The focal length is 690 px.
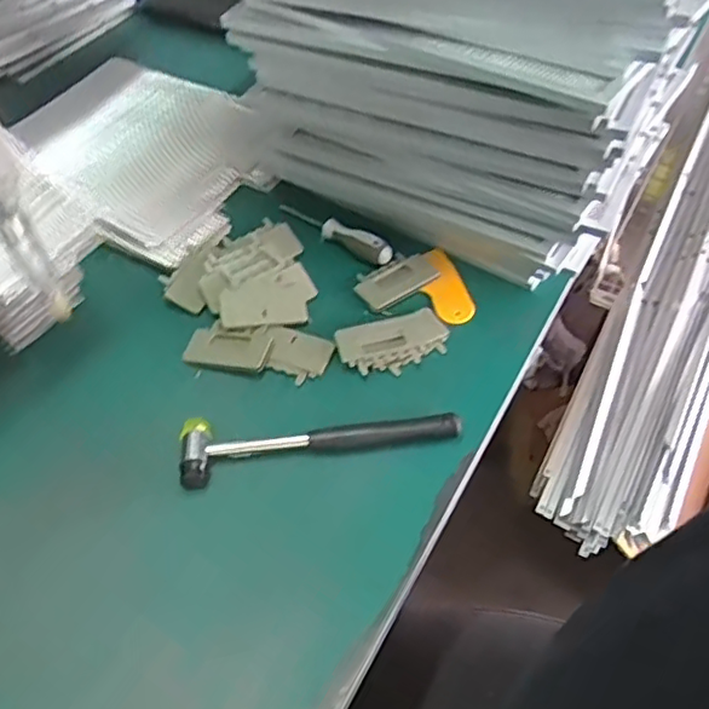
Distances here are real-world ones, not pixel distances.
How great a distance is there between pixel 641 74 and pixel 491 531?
95.6 cm

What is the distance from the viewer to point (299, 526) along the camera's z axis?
26.03 inches

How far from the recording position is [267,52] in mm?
606

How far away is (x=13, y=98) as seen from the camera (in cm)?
102.2

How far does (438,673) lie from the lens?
0.639 metres

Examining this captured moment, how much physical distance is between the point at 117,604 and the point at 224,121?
555mm

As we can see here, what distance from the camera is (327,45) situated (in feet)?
1.843

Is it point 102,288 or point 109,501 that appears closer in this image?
point 109,501

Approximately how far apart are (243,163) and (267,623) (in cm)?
51.3

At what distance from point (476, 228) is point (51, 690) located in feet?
1.939

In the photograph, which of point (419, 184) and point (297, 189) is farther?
point (297, 189)

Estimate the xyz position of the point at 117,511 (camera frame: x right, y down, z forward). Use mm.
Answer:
(-230, 152, 667)

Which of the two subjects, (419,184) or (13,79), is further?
(13,79)

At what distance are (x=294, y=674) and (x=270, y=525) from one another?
149 millimetres

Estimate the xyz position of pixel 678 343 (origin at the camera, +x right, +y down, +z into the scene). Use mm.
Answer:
(418, -15, 887)

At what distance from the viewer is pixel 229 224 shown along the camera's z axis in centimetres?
79.7

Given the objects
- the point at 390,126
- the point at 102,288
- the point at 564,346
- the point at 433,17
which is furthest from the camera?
the point at 564,346

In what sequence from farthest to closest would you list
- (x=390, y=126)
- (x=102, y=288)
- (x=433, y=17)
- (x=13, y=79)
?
1. (x=13, y=79)
2. (x=102, y=288)
3. (x=390, y=126)
4. (x=433, y=17)

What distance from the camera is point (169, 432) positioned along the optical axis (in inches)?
26.44

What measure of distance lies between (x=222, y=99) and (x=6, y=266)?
0.396 m

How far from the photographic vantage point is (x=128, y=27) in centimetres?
110.5

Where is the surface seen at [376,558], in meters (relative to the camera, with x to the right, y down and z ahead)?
(0.021, 0.194, 0.654)

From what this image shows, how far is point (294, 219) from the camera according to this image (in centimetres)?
79.1
